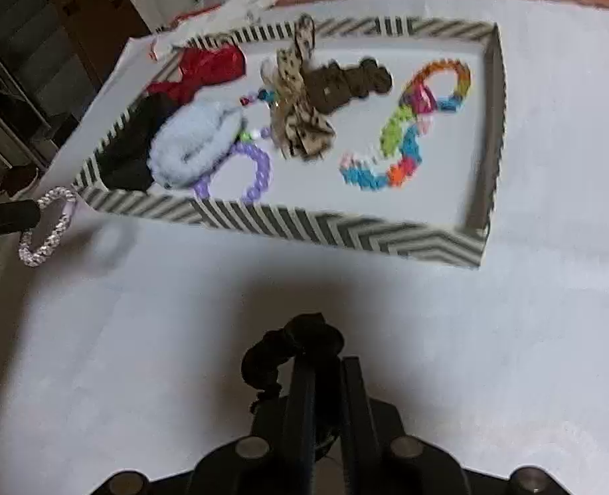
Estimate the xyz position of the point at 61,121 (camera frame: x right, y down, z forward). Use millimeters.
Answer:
(-1387, -724, 1944)

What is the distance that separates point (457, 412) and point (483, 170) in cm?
15.4

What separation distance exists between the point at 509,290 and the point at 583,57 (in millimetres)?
275

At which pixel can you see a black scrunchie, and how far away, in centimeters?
[281,351], 13.6 centimeters

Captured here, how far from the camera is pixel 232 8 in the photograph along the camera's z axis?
1.658ft

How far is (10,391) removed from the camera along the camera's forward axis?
26.1 centimetres

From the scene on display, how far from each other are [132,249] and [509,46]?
386mm

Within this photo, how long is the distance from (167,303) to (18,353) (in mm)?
164

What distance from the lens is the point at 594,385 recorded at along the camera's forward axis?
161 millimetres

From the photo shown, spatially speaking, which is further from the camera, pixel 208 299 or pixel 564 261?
pixel 208 299

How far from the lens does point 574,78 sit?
0.916 ft

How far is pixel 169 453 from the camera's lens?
0.669ft

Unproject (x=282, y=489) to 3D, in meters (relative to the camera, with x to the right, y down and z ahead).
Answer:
(-0.005, 0.048, 0.071)

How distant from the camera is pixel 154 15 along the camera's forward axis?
36.14 inches

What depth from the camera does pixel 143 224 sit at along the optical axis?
12.25 inches

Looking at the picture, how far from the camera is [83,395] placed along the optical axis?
0.24 metres

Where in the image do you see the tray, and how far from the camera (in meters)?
(337,230), 0.226 meters

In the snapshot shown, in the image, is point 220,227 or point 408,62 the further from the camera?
point 408,62

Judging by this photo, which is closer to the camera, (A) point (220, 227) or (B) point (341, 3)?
(A) point (220, 227)
